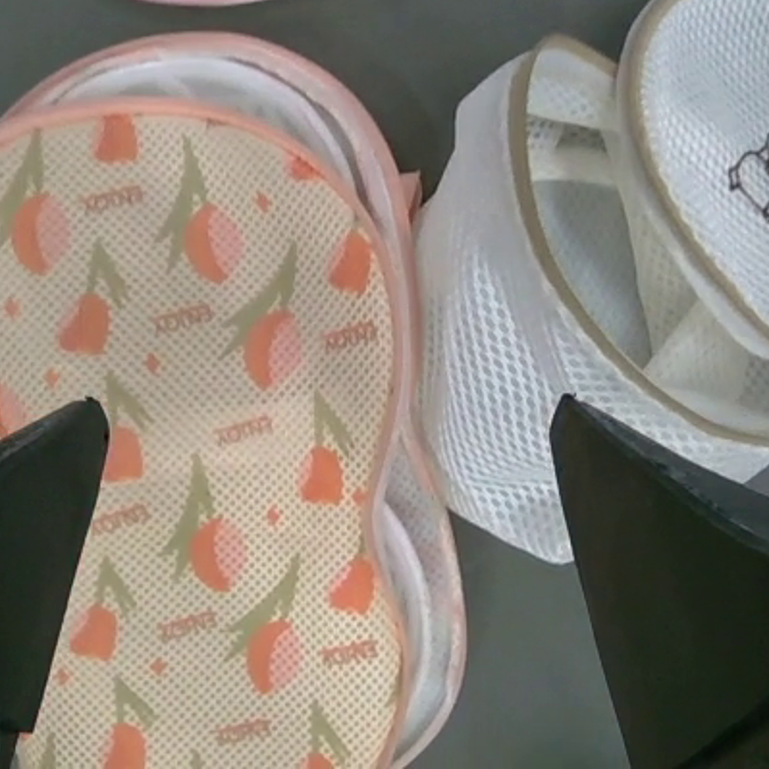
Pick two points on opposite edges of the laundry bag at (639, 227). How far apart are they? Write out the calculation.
Physical size ≈ 15.7 cm
Edge pixels: (554, 37), (751, 477)
Size in pixels = √((751 - 554)² + (477 - 37)²) = 482 px
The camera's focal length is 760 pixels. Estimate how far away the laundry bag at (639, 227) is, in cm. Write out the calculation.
Depth = focal length · physical size / size in pixels = 760 · 15.7 / 482 = 24.8 cm
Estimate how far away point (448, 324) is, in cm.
25.1
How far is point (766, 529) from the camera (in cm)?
8.6
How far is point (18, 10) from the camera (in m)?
0.33
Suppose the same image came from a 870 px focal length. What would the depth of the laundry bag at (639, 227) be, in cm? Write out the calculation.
Depth = focal length · physical size / size in pixels = 870 · 15.7 / 482 = 28.3 cm
